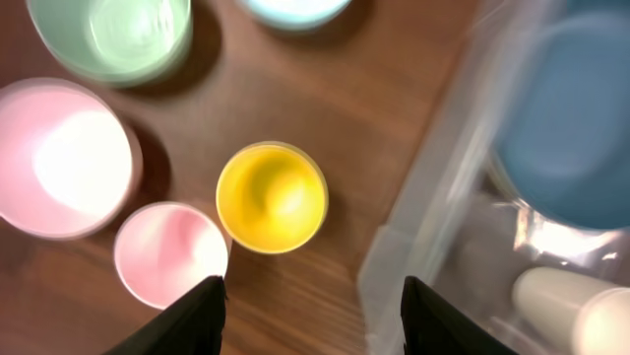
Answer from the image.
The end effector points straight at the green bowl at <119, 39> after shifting 17.9 centimetres left and 5.8 centimetres up.
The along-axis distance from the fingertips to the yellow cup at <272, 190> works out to 19.7 centimetres.
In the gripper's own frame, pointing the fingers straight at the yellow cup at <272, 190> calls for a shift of 4.2 centimetres left and 7.2 centimetres down.
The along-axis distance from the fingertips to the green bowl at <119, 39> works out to 24.3 centimetres.
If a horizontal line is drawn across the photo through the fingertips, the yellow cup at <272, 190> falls above it.
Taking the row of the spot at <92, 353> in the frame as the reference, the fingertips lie above it.
